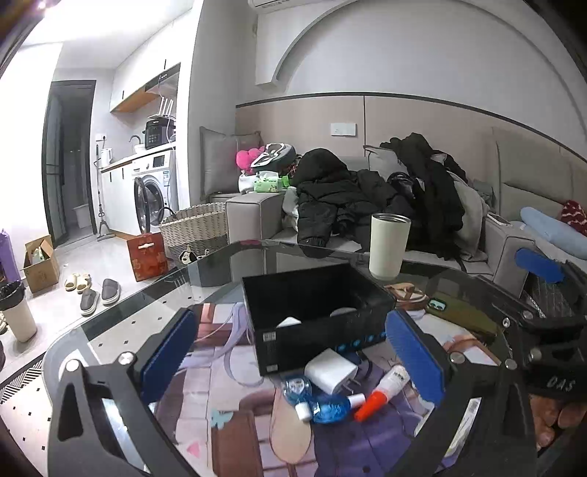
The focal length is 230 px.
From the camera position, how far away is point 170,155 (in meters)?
1.334

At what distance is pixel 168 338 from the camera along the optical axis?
80mm

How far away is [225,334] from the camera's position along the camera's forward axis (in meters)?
0.300

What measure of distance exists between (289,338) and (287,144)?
1592 mm

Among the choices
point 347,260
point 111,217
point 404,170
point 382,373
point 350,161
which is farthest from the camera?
point 111,217

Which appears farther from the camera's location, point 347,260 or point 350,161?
point 350,161

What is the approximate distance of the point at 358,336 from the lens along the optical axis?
25.5 centimetres

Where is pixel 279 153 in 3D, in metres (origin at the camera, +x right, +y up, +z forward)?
(-0.078, 0.591, 1.384)

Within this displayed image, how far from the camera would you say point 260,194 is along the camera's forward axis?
103.5 centimetres

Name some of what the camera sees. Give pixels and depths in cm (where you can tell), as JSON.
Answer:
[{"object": "pale round adapter", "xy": [343, 312]}, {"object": "blue-capped bottle", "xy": [323, 406], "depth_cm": 18.2}, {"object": "black open box", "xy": [316, 323], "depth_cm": 22.5}, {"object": "white charger", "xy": [289, 322]}, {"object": "cream tumbler", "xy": [388, 245], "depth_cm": 42.5}, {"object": "green phone", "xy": [459, 316], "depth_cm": 29.6}]

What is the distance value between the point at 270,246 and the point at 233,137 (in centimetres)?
114.2

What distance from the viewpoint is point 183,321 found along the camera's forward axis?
0.094m

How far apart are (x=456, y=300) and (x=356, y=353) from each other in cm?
24.6

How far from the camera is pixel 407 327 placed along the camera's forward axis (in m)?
0.087

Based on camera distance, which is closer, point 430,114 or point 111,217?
point 430,114

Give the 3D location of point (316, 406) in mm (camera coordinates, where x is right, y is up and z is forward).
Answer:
(25, -161, 181)

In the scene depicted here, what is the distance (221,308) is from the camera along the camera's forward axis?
36.2cm

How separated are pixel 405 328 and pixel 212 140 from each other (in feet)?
5.293
